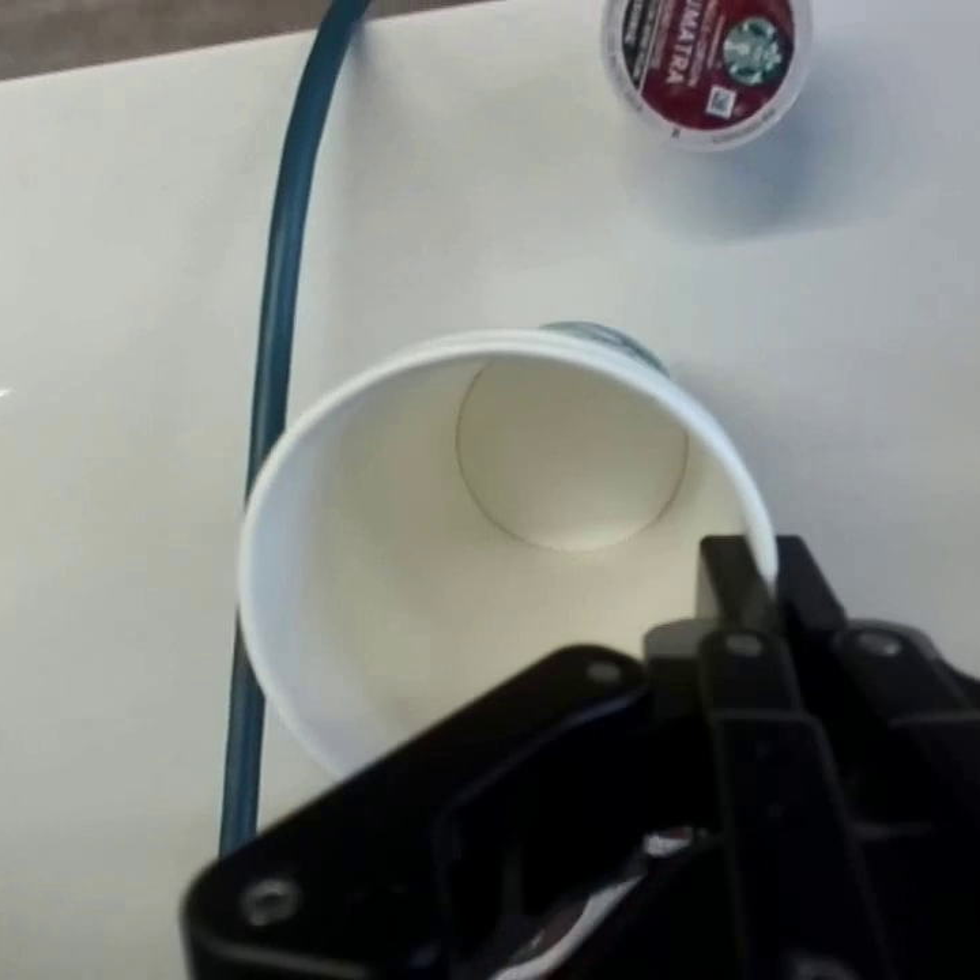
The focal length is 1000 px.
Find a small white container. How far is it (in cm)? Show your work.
Pixel: (703, 56)
Endpoints: (609, 75), (805, 75)
Size in pixels = 805 - 609 = 196 px
Real size ≈ 4.6 cm
Distance = focal length * real size / size in pixels = 1000 * 4.6 / 196 = 23.5 cm
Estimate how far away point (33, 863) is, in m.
0.361
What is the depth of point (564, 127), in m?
0.283
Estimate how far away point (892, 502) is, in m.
0.311
